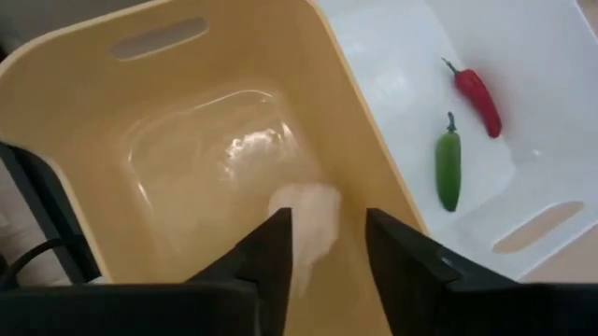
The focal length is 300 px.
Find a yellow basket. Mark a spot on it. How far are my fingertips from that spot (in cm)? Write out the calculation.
Where the fingertips would meet: pixel (329, 223), depth ≈ 11.0 cm
Yellow basket: pixel (64, 56), depth ≈ 12.6 cm
Forward = object depth - fingertip depth = 12.6 - 11.0 = 1.6 cm
Right of the fingertips ≈ -11.0 cm
Down from the fingertips ≈ -6.7 cm
Straight-line distance = sqrt(forward^2 + right^2 + down^2) = sqrt(1.6^2 + (-11.0)^2 + (-6.7)^2) = 13.0 cm
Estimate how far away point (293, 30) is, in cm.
15.8
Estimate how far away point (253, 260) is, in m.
0.068
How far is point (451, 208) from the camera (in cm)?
21.8
